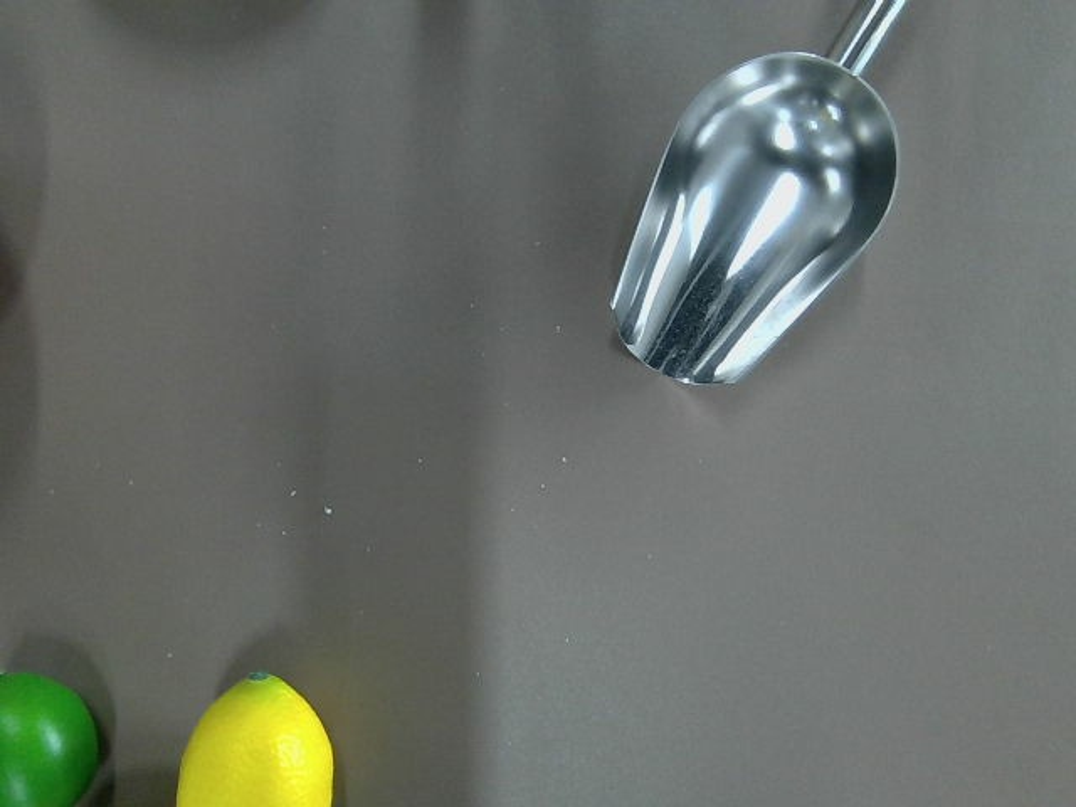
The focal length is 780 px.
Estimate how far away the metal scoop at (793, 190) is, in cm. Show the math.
Real size ~ 9.7 cm
Opposite edges: (675, 131), (875, 231)
Size in the image = sqrt((875 - 675)**2 + (231 - 131)**2) = 224 px
Depth = focal length * real size / size in the image = 780 * 9.7 / 224 = 33.8 cm
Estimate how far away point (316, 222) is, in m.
0.385
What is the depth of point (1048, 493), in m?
0.368
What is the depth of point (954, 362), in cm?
37.0
